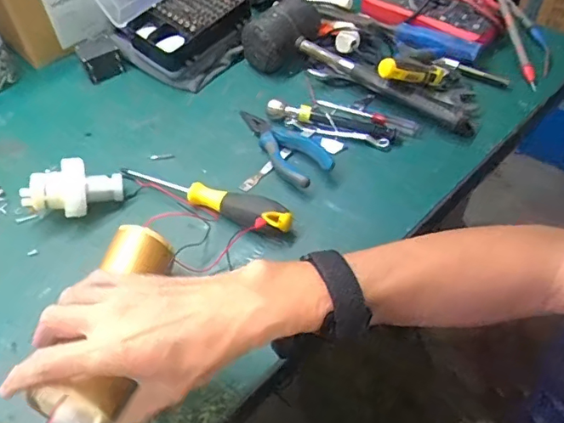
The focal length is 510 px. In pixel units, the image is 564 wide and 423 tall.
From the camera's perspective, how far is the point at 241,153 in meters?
0.59

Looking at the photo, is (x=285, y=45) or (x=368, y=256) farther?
(x=285, y=45)

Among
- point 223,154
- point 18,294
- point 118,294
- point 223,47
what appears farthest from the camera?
point 223,47

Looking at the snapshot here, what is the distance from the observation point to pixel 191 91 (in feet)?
2.16

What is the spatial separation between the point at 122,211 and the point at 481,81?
433 mm

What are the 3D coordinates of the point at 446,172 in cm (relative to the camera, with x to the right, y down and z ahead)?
(17.5, -4.2, 56.0)

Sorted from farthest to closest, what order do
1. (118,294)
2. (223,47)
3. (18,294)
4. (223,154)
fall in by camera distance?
(223,47) > (223,154) > (18,294) > (118,294)

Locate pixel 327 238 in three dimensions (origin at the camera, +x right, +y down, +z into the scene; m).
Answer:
(0.044, 0.026, 0.515)

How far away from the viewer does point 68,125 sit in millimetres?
622

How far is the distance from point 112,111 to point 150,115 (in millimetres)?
52

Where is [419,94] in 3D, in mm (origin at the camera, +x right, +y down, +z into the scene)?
(154, -131, 582)

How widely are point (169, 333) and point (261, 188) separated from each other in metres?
0.24

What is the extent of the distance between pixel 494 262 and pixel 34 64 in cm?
64.0

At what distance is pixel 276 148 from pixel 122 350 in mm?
310

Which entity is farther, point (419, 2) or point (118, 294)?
point (419, 2)

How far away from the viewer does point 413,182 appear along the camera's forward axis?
1.804 ft

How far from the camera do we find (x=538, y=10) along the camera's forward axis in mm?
1022

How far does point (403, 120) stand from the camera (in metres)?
0.58

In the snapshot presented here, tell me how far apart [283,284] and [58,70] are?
50.5 cm

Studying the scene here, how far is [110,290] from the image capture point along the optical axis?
36.4 centimetres

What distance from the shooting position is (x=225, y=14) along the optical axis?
0.64 m

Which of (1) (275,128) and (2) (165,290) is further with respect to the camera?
(1) (275,128)

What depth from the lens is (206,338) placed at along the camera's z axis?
0.33 m
